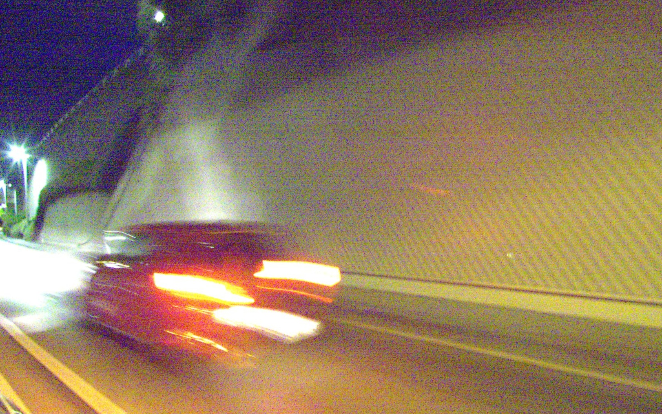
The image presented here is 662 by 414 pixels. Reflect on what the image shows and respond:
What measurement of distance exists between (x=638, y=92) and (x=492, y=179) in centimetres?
182

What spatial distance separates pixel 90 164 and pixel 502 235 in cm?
1820

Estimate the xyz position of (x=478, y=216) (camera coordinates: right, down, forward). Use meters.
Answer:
(2.09, 0.13, 5.74)

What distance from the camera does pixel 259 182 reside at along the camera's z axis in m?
9.01

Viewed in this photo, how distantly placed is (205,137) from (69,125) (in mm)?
17841

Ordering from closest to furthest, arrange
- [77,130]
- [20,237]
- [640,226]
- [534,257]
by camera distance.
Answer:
[640,226], [534,257], [77,130], [20,237]

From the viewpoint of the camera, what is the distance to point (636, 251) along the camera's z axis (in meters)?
4.48

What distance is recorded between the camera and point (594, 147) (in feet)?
15.7

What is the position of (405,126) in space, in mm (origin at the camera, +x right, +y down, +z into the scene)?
(1196, -1247, 6497)

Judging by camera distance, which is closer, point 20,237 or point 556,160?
point 556,160

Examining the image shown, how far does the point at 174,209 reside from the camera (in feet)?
38.6

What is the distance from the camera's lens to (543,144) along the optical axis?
5.15 meters

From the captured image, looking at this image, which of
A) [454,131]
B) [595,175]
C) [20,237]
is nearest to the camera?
[595,175]

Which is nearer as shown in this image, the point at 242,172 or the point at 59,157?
the point at 242,172

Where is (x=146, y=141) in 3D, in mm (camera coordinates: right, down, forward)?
(-5870, -2018, 13084)

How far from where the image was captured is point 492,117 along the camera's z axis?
557 centimetres

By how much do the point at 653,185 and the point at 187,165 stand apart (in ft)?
33.2

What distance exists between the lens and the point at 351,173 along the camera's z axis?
727 centimetres

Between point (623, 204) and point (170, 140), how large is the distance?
11000 millimetres

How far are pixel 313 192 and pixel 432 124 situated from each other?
8.93ft

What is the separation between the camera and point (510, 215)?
5.41 metres

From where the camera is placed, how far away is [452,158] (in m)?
5.97

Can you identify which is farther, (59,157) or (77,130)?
(59,157)
